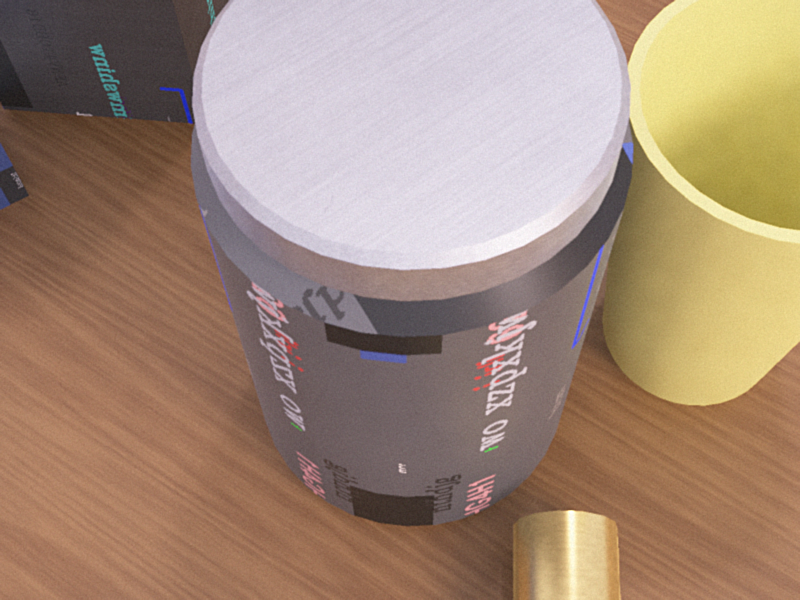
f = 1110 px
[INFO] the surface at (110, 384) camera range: 33 centimetres
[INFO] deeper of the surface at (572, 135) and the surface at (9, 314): the surface at (9, 314)
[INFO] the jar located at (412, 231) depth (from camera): 19 centimetres
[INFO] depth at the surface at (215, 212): 21 centimetres
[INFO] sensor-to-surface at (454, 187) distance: 19 centimetres
